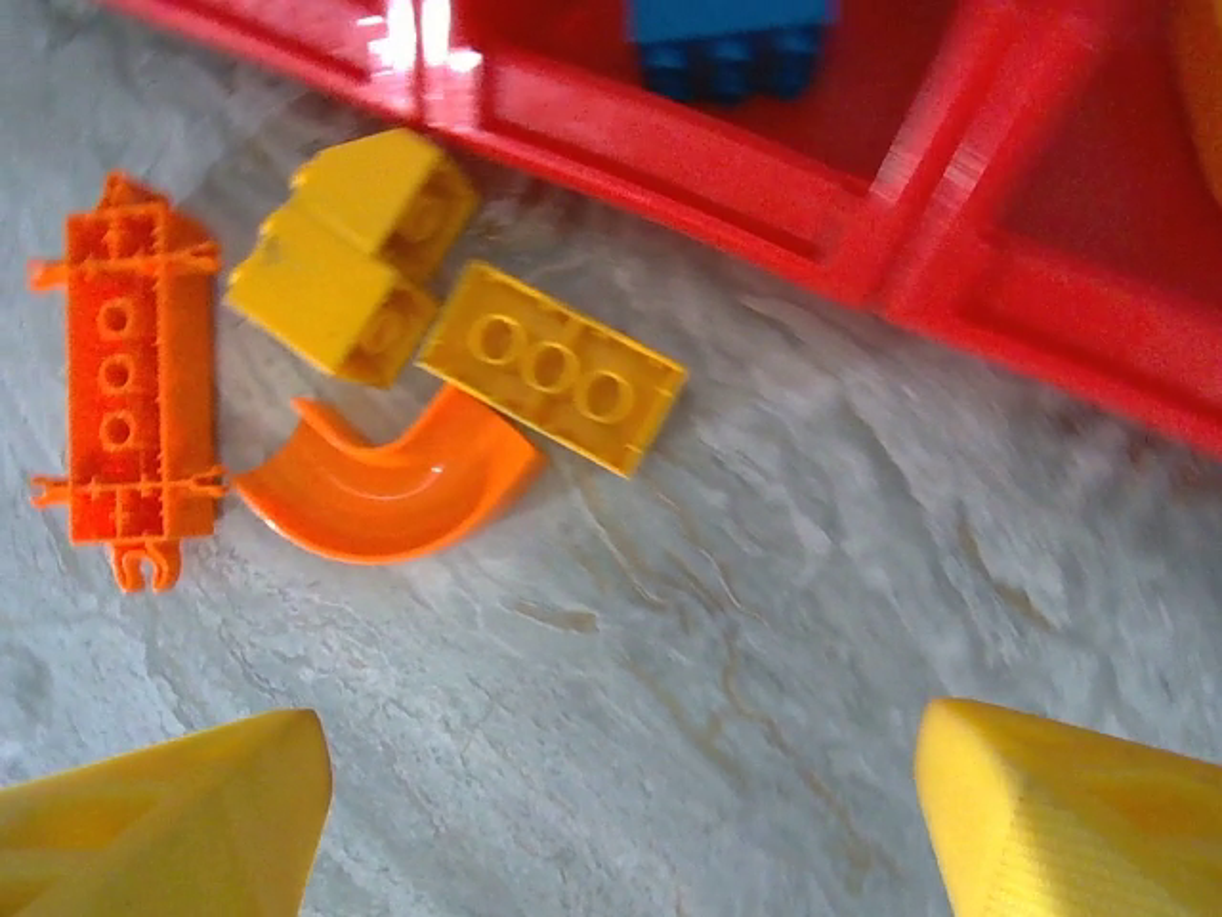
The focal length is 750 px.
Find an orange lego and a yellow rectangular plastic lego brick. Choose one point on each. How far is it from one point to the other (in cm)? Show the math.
Orange lego: at (142, 488), depth ≈ 20.7 cm
Yellow rectangular plastic lego brick: at (510, 344), depth ≈ 19.5 cm
Difference in the image plane ≈ 11.2 cm
Depth difference = 20.7 − 19.5 = 1.2 cm
Total distance = √(difference in the image plane² + depth difference²) = √(11.2² + 1.2²) = 11.3 cm
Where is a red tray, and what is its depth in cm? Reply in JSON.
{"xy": [982, 176], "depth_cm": 14.2}
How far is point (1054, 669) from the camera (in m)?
0.191
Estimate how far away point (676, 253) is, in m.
0.211
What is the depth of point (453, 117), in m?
0.184
